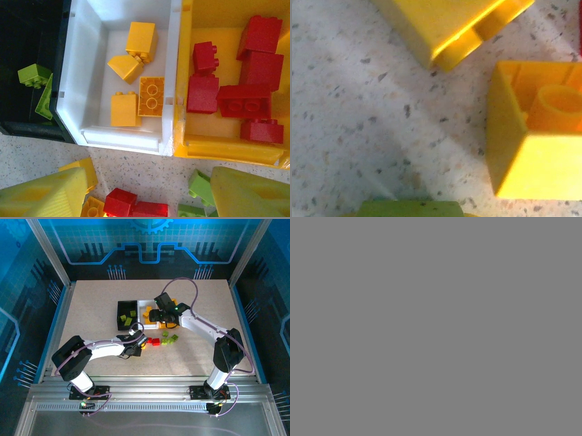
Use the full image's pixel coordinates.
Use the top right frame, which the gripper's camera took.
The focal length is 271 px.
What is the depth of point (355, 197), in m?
0.095
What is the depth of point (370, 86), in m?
0.092
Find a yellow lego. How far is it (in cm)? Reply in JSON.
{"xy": [552, 137], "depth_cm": 6.3}
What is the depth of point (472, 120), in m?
0.093
